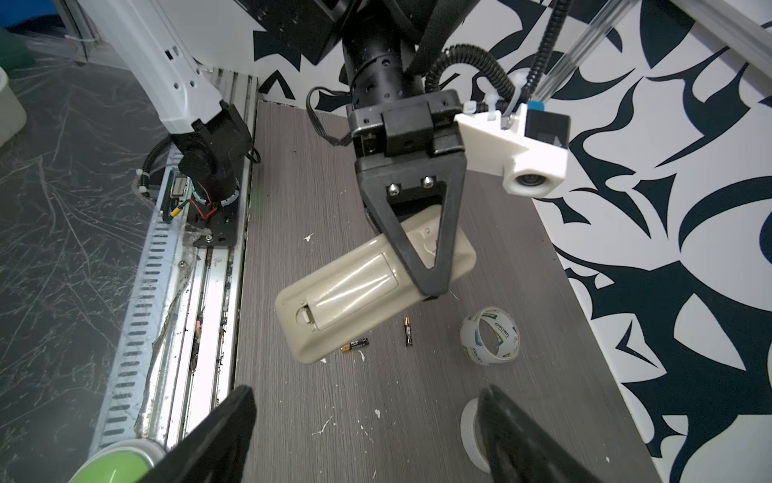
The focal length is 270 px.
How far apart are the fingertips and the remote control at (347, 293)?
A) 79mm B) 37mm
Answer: A
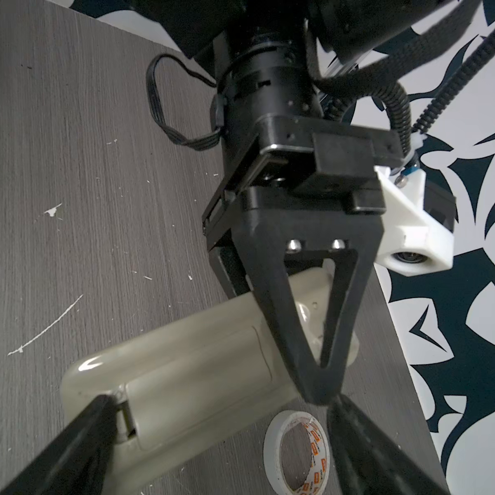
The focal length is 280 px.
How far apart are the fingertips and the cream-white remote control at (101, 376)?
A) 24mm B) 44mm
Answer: B
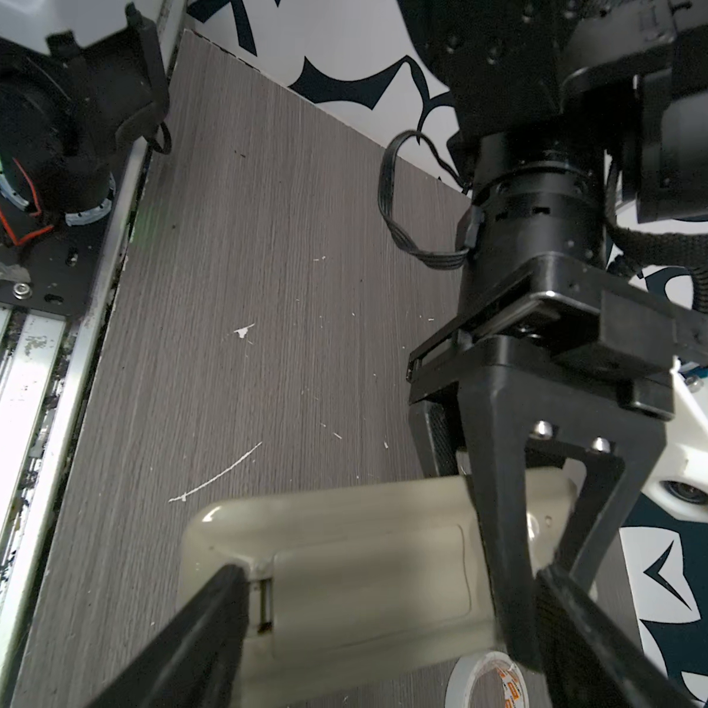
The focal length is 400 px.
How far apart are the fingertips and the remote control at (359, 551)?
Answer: 16mm
